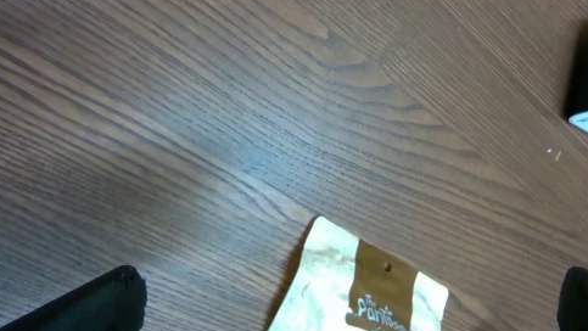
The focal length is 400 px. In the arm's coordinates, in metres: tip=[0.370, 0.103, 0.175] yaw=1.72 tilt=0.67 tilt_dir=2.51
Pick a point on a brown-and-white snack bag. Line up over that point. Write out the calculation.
Brown-and-white snack bag: pixel (358, 319)
Spot straight below the gripper: (208, 199)
Gap right in the image: about 0.107 m
Gap up in the image: about -0.096 m
Image right, in the arm's axes = (cos(yaw), sin(yaw)) = (cos(1.72), sin(1.72)) = (-0.149, 0.989)
Image up, in the arm's axes = (-sin(yaw), cos(yaw)) = (-0.989, -0.149)
Move = gap right * image right + gap up * image up = 0.107 * (-0.149, 0.989) + (-0.096) * (-0.989, -0.149) = (0.079, 0.120) m
Target = tip + move = (0.370, 0.103) + (0.079, 0.120) = (0.449, 0.223) m
Distance to move = sqrt(0.079^2 + 0.120^2) = 0.144 m
Already lined up (within 0.02 m)? 0.144 >= 0.02, so no
